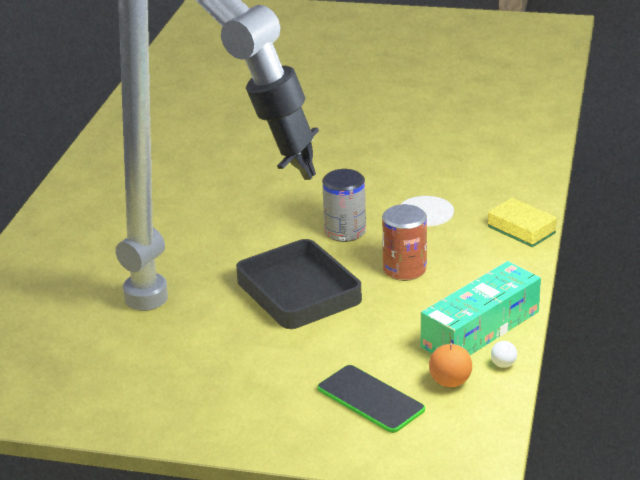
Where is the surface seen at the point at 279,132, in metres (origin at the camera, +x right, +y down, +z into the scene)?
(-0.055, -0.147, 1.904)

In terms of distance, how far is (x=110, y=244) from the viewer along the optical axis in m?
2.457

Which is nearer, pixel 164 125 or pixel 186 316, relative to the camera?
pixel 186 316

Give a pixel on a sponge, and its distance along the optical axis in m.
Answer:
[522, 222], 2.407 m

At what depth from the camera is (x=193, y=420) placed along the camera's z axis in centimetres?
203.6

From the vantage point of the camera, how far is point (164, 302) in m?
2.288

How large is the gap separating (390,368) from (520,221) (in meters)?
0.437

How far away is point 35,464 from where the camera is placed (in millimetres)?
2941

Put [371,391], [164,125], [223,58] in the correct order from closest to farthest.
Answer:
[371,391], [164,125], [223,58]

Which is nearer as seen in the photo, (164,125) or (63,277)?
(63,277)

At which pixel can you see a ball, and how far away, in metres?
(503,354), 2.092 metres

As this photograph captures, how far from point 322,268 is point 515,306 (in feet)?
1.171

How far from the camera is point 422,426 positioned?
78.97 inches

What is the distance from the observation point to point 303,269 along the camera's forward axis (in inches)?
92.96

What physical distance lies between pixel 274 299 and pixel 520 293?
1.327 ft

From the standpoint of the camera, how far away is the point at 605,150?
13.173ft

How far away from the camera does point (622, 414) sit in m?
3.011

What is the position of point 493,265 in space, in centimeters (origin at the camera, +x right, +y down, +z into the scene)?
(29.4, 4.3, 235.6)

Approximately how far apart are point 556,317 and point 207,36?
1059 millimetres
